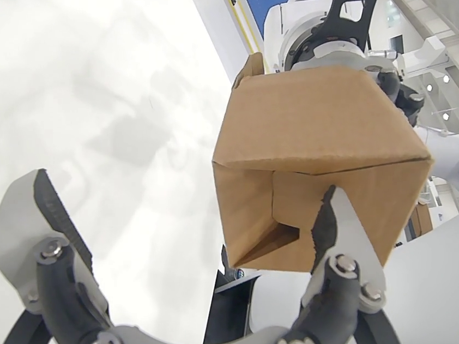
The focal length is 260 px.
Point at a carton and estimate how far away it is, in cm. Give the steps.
Location: (306, 168)
Edge pixels: (214, 171), (430, 166)
Apparent size = sqrt((430 - 214)**2 + (171 - 166)**2) = 216 px
Actual size ~ 8.0 cm
Depth = focal length * actual size / apparent size = 260 * 8.0 / 216 = 9.6 cm
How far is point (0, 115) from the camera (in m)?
0.220
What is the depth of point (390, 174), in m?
0.097
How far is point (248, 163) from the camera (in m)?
0.103
